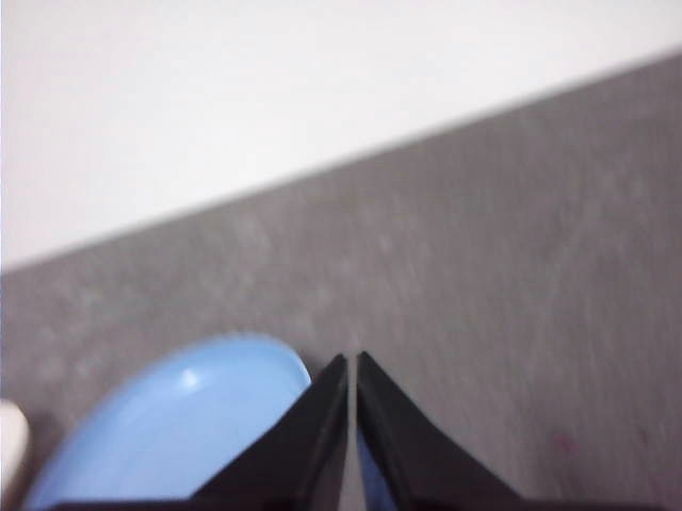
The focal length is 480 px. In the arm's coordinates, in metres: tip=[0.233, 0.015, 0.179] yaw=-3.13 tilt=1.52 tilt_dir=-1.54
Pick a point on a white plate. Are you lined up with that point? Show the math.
White plate: pixel (11, 441)
Spot straight below the gripper: below the picture
Error right in the picture ~ -0.346 m
Error up in the picture ~ 0.199 m
Picture right, in the arm's axes = (cos(yaw), sin(yaw)) = (cos(-3.13), sin(-3.13)) = (-1.000, -0.012)
Picture up, in the arm's axes = (-sin(yaw), cos(yaw)) = (0.012, -1.000)
Move = error right * picture right + error up * picture up = -0.346 * (-1.000, -0.012) + 0.199 * (0.012, -1.000) = (0.348, -0.195) m
Target = tip + move = (0.233, 0.015) + (0.348, -0.195) = (0.581, -0.180) m
Length of the move = sqrt(0.348**2 + (-0.195)**2) = 0.399 m
Lined up (within 0.02 m)? 0.399 >= 0.02, so no
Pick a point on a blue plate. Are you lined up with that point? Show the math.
Blue plate: pixel (182, 426)
Spot straight below the gripper: below the picture
Error right in the picture ~ -0.184 m
Error up in the picture ~ 0.172 m
Picture right, in the arm's axes = (cos(yaw), sin(yaw)) = (cos(-3.13), sin(-3.13)) = (-1.000, -0.012)
Picture up, in the arm's axes = (-sin(yaw), cos(yaw)) = (0.012, -1.000)
Move = error right * picture right + error up * picture up = -0.184 * (-1.000, -0.012) + 0.172 * (0.012, -1.000) = (0.186, -0.170) m
Target = tip + move = (0.233, 0.015) + (0.186, -0.170) = (0.419, -0.155) m
Length of the move = sqrt(0.186**2 + (-0.170)**2) = 0.252 m
Lined up (within 0.02 m)? 0.252 >= 0.02, so no
